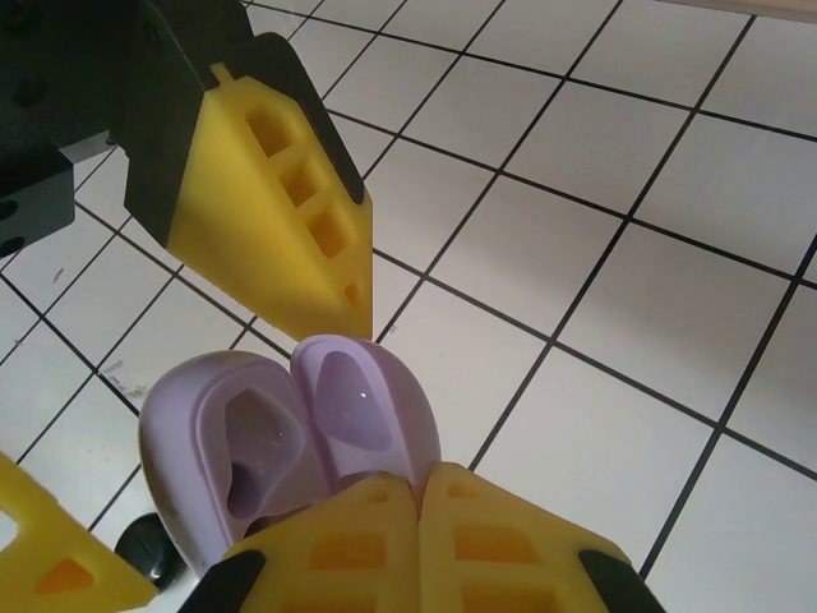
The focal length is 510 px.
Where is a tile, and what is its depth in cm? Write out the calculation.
Pixel: (596, 146)
Endpoints: (539, 121), (656, 163)
Size in the image = √((656 - 539)² + (163 - 121)²) = 124 px
Real size ≈ 9.2 cm
Distance = focal length · real size / size in the image = 510 · 9.2 / 124 = 37.8 cm
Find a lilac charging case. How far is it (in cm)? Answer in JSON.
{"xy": [248, 443], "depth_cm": 8.6}
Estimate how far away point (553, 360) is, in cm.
30.7
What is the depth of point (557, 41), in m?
0.417
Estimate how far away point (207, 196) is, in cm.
10.8
